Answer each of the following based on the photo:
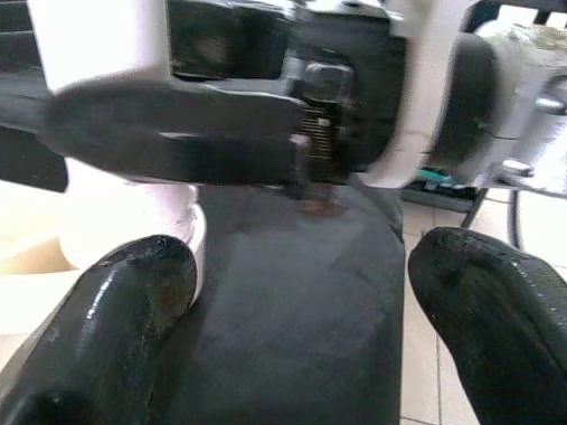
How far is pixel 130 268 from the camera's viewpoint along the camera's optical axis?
7.4cm

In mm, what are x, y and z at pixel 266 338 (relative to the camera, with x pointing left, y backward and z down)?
(7, -194, 55)

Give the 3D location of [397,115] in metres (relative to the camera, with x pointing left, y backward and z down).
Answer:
(-0.031, -0.126, -0.026)

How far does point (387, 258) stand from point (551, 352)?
0.578 feet

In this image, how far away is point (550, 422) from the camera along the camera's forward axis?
6.1 cm

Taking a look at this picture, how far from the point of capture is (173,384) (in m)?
0.175

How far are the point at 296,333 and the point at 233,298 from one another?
3.5 cm

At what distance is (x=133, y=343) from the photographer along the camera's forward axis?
0.065 meters

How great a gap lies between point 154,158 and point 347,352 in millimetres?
125

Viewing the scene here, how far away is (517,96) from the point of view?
0.430 feet

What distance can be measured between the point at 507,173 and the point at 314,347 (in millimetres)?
102

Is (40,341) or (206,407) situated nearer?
(40,341)

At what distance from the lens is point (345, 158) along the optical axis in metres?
0.132

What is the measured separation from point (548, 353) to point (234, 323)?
0.152 m

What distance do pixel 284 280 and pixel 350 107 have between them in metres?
0.115

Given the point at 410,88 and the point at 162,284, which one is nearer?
the point at 162,284

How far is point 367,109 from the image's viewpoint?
124 mm

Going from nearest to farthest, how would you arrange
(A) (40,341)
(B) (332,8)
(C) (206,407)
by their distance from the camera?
1. (A) (40,341)
2. (B) (332,8)
3. (C) (206,407)

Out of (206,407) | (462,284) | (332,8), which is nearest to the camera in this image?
(462,284)

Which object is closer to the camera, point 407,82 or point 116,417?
point 116,417

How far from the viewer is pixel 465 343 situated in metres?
0.081

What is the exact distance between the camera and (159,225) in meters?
0.165

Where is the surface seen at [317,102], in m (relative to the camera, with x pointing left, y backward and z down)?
(-0.009, -0.125, -0.030)
